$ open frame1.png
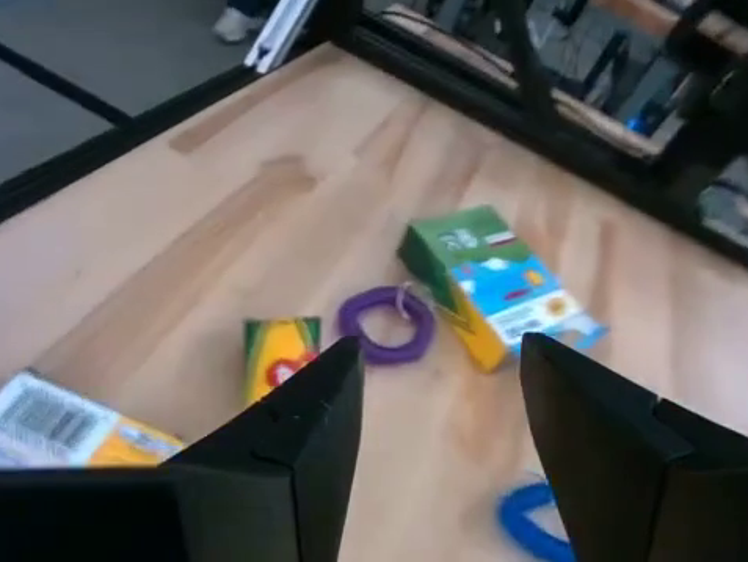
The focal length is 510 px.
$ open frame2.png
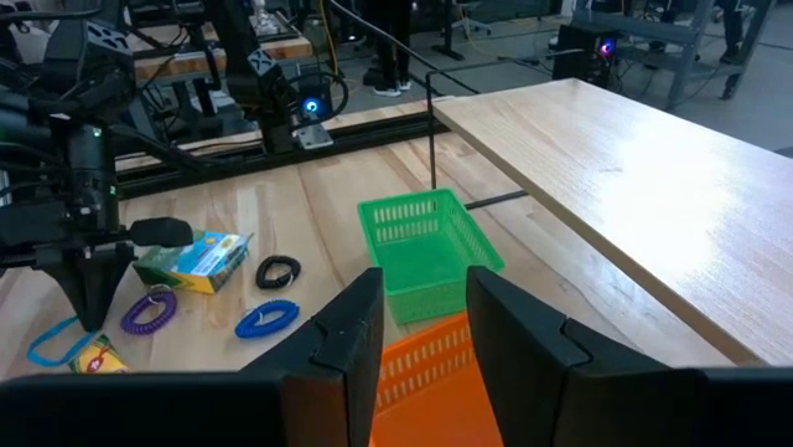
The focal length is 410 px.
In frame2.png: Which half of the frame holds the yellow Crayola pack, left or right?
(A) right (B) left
(B)
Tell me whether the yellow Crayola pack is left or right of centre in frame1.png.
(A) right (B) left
(A)
